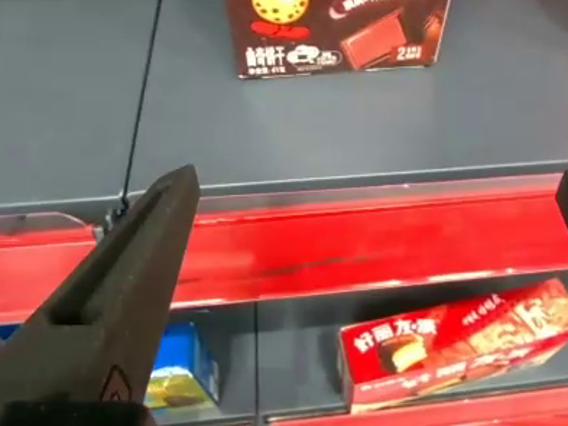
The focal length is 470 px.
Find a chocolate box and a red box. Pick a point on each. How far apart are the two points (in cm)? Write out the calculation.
Chocolate box: pixel (338, 0), depth ≈ 18.6 cm
Red box: pixel (412, 354), depth ≈ 45.2 cm
Offset in the image plane ≈ 23.8 cm
Depth offset = 45.2 - 18.6 = 26.6 cm
Distance = √(offset in the image plane² + depth offset²) = √(23.8² + 26.6²) = 35.7 cm
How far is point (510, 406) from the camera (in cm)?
55.0
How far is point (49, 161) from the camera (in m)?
0.186
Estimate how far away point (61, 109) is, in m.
0.203
